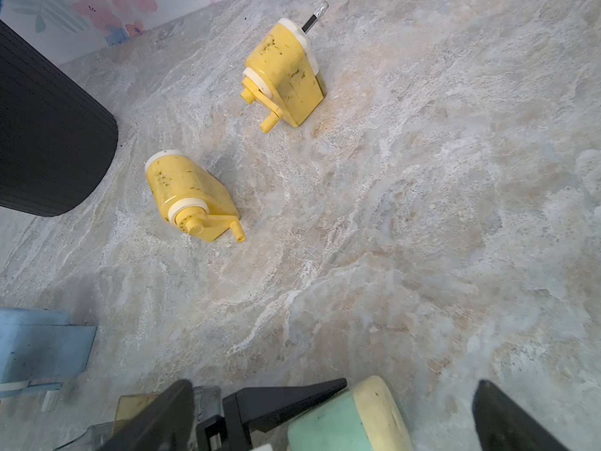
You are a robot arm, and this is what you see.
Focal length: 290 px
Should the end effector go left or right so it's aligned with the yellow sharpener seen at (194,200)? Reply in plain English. Left!
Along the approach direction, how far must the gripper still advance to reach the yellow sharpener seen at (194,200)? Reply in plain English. 18.9 cm more.
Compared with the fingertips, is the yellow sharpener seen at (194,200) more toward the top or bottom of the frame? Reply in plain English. The yellow sharpener seen at (194,200) is nearer the top of the frame than the fingertips.
